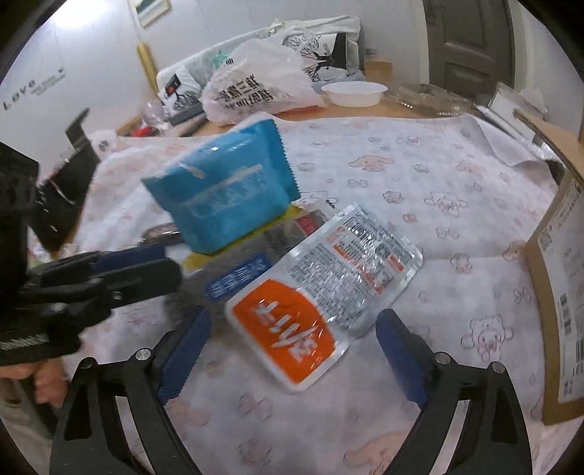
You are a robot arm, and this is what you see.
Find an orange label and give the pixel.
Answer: (284,332)
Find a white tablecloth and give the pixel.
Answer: (438,175)
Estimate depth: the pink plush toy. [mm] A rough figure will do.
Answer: I'd need a view that shows the pink plush toy, and this one doesn't.
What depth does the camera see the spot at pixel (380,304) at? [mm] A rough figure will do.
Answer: Its depth is about 131 mm.
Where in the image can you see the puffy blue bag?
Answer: (226,194)
